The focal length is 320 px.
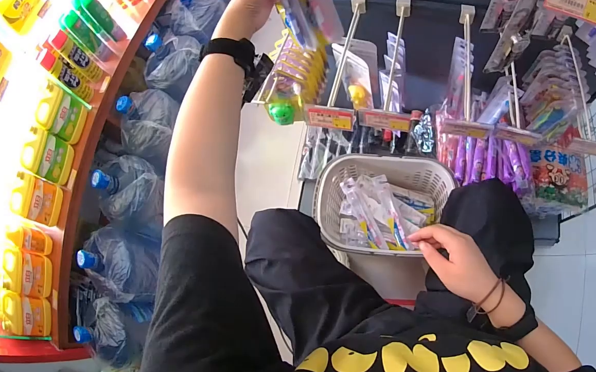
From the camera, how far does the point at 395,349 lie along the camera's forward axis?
259 millimetres

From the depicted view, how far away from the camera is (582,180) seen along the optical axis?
614 millimetres

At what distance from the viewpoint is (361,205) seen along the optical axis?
0.887 metres

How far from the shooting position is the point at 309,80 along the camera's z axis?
0.611 m

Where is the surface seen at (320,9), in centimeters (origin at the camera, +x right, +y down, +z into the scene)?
(2.2, -25.3, 40.6)

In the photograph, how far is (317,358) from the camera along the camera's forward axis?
0.848ft

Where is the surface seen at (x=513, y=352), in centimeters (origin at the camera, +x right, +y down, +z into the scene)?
(18.7, 16.6, 21.6)

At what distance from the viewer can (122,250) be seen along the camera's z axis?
0.903m

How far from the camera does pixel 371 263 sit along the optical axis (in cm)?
104.6

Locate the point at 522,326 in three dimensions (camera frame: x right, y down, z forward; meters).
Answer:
(0.256, 0.183, 0.285)

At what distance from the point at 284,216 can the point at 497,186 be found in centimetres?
42.7

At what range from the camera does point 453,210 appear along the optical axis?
0.597 m

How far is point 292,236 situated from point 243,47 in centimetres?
36.1

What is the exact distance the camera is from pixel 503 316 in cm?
30.6
